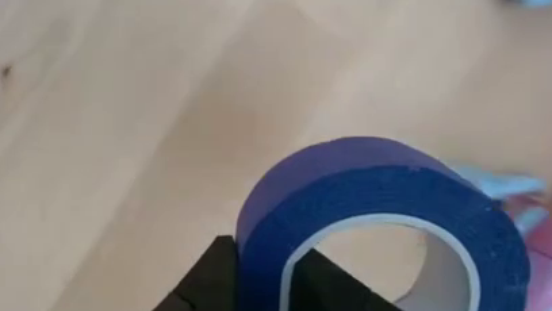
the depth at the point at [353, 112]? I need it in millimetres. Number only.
198
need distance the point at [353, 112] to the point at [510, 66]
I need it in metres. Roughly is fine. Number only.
0.07
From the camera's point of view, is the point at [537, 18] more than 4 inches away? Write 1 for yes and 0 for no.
1
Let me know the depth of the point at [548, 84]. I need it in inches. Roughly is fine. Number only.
9
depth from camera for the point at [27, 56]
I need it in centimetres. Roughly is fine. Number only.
16
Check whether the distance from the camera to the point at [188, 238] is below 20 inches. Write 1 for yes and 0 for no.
1
